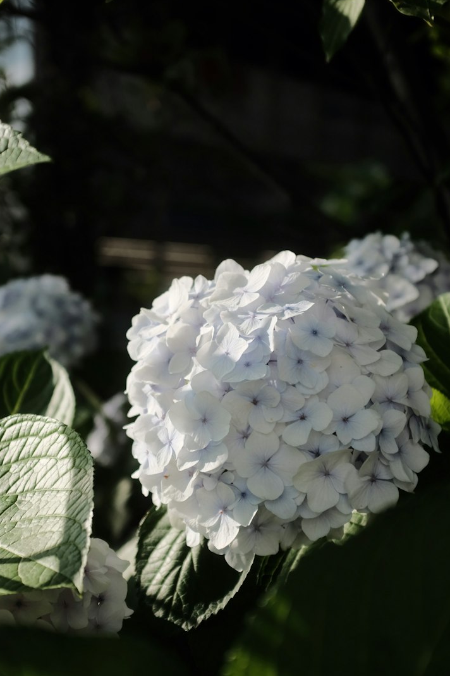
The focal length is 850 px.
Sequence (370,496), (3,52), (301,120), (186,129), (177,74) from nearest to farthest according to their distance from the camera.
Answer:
1. (370,496)
2. (177,74)
3. (3,52)
4. (186,129)
5. (301,120)

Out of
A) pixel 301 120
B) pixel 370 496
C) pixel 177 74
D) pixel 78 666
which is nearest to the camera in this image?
pixel 78 666

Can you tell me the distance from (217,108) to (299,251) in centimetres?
280

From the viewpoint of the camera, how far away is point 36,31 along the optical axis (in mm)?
2349

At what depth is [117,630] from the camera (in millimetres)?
552

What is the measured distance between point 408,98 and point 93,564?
90cm

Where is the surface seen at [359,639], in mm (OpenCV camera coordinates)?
(50, 111, 311)

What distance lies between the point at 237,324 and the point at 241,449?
9 centimetres

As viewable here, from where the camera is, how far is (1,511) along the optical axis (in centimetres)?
48

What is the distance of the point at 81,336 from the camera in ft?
4.84

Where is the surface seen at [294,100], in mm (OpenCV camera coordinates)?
(495, -1685, 6187)

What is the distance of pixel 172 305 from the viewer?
0.67m

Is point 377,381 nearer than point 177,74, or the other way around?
point 377,381

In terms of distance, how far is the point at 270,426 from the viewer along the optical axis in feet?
1.83

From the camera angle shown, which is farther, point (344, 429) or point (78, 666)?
point (344, 429)

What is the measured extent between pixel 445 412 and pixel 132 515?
518 mm

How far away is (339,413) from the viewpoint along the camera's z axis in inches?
22.5

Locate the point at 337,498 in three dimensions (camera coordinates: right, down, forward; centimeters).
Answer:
(7, 10, 55)

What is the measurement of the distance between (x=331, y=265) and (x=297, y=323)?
0.11 metres

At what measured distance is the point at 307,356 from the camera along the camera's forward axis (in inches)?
22.8

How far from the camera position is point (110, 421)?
1151mm

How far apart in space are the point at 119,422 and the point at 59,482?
79 cm

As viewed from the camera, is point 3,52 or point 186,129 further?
point 186,129
